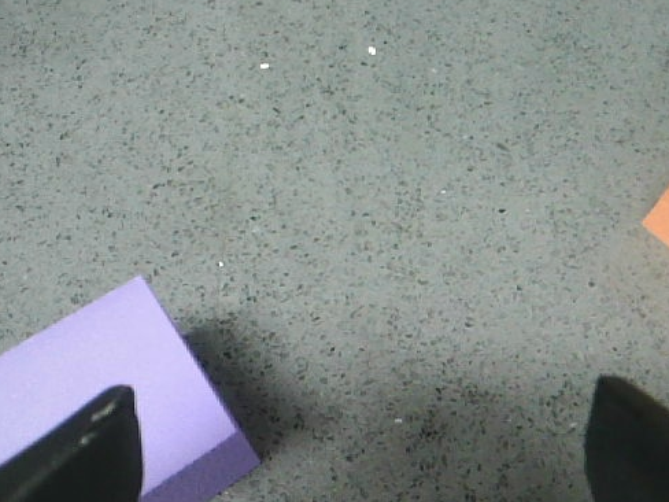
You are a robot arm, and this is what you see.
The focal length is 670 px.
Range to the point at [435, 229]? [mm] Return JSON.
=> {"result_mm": 288}
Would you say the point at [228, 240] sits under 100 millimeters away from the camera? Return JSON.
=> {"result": false}
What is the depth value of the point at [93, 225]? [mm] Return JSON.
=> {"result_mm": 291}
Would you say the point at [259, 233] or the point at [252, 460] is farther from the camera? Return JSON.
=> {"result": "point at [259, 233]"}
